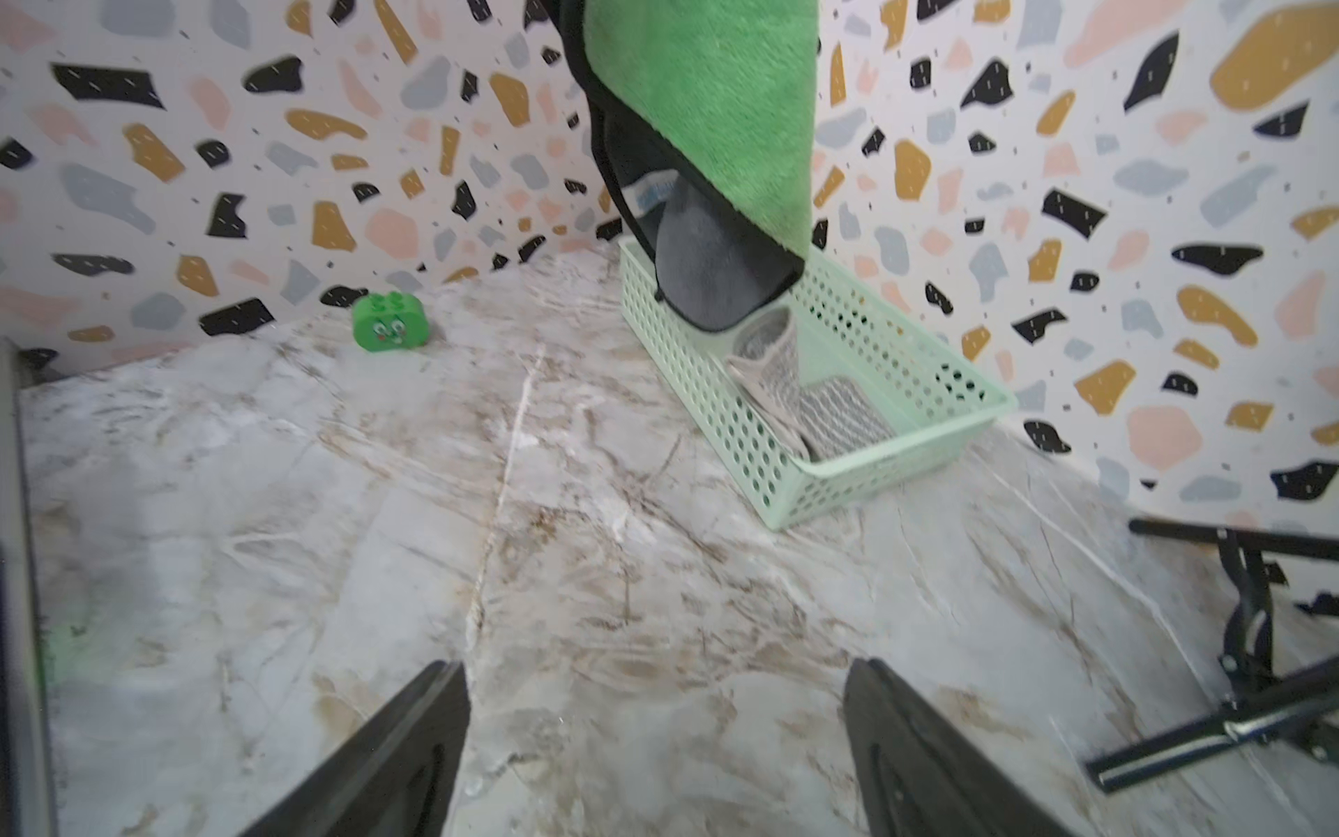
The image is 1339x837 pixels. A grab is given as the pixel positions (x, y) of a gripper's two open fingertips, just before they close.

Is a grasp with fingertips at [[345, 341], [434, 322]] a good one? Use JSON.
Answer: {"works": true}

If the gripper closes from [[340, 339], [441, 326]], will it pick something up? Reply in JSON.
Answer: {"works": true}

